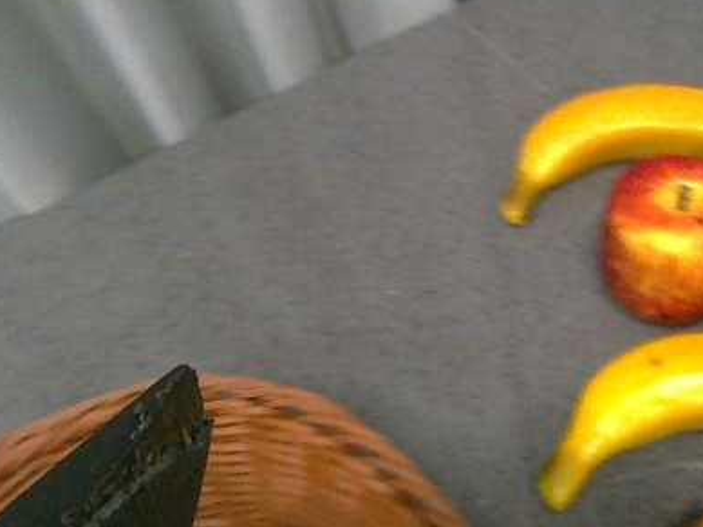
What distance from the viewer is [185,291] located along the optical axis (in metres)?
0.413

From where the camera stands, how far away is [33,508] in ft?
0.244

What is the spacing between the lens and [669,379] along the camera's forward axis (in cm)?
27.8

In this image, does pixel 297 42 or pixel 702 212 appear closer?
pixel 702 212

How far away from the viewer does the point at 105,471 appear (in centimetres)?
7.8

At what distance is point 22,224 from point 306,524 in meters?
0.311

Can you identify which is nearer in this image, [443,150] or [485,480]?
[485,480]

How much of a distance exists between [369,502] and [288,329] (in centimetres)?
14.0

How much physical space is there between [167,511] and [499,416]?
0.249 metres

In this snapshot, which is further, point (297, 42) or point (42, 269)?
point (297, 42)

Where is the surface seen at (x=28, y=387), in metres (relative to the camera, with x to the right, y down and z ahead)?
(-0.168, 0.064, 0.398)

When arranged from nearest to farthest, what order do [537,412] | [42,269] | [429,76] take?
[537,412] → [42,269] → [429,76]

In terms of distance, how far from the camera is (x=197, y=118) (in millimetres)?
511

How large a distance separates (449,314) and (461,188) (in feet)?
0.290

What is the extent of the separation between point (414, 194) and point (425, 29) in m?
0.171

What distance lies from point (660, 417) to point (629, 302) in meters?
0.062

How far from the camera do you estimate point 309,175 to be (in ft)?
1.488

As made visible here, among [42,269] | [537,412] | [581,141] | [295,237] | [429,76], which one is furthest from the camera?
[429,76]

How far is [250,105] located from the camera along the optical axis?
516 millimetres

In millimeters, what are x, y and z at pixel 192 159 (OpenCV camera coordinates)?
(-105, -70, 490)

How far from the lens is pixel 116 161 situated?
0.524 meters

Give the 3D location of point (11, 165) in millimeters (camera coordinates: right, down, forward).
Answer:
(-213, -63, 471)

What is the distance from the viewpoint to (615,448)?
282mm
